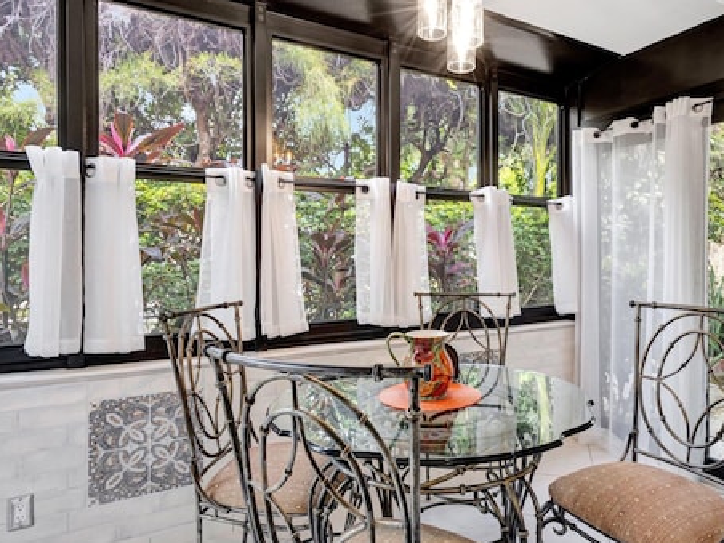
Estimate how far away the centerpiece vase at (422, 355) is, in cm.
162.0
